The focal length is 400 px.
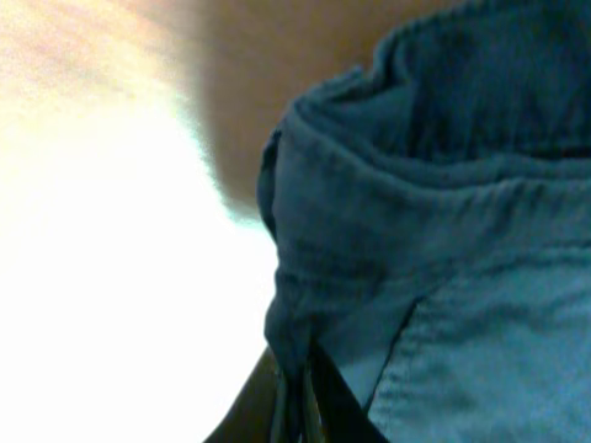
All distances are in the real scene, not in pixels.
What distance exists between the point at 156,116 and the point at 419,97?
6.3cm

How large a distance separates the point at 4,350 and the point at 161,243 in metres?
0.069

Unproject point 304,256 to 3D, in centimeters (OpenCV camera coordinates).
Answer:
(0.3, 1.0, 10.9)

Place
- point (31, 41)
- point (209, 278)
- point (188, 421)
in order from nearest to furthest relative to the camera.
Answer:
point (31, 41) → point (209, 278) → point (188, 421)

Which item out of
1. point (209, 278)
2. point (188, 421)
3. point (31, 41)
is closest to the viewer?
point (31, 41)

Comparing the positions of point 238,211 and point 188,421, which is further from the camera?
point 188,421

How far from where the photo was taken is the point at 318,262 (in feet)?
0.360

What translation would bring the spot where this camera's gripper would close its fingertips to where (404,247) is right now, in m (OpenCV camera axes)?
(0.031, -0.027, 0.018)

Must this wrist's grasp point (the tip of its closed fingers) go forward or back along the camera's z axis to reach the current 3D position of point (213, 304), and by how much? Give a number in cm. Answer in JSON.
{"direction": "forward", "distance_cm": 2.1}

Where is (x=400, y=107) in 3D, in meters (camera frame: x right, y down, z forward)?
(0.026, -0.028, 0.098)

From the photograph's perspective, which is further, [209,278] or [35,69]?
[209,278]

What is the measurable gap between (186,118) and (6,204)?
0.180ft

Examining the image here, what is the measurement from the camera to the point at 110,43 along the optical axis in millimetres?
87

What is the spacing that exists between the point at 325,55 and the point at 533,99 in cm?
5.5

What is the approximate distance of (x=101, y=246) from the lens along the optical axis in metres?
0.109

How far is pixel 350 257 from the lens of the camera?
0.364 ft

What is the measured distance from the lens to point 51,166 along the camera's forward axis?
0.099 meters

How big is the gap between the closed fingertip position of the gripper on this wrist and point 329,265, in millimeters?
28

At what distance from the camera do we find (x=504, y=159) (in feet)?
0.350

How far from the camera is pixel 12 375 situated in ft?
0.428

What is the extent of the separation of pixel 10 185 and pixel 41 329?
47 mm

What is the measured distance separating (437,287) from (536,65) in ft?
0.215

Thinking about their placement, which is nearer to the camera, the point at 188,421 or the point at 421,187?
the point at 421,187

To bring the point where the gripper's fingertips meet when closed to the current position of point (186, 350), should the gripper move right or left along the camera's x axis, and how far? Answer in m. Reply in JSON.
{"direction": "left", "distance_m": 0.033}

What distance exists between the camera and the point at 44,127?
0.095m

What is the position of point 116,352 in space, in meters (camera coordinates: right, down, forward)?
(-0.056, 0.041, 0.125)

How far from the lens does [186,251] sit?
0.109 m
